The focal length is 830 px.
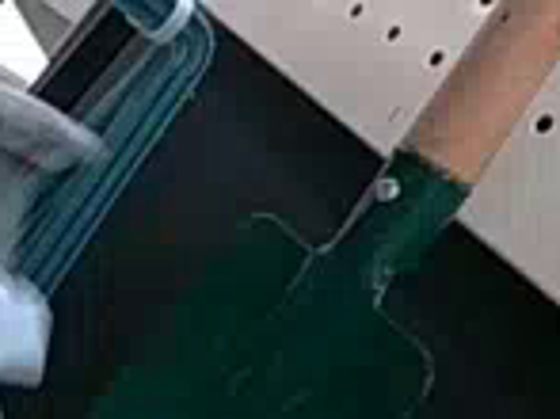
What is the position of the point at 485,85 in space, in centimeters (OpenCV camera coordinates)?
(4.1, -2.5, 16.6)

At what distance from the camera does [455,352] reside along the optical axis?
0.27 metres

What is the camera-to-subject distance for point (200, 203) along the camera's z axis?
403 millimetres

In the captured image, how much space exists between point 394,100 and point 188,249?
0.439 ft

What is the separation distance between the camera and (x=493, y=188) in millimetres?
264

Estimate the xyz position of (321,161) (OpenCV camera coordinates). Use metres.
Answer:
(0.018, -0.021, 0.359)

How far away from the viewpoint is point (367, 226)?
6.79 inches

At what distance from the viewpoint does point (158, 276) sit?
401 millimetres

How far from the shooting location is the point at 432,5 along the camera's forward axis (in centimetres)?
31.8

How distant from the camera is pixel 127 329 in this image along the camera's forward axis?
39.7cm

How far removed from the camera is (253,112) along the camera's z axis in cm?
40.8

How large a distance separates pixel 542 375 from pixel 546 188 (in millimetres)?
55

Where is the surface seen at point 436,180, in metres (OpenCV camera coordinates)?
(0.032, -0.006, 0.168)

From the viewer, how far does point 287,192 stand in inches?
14.47
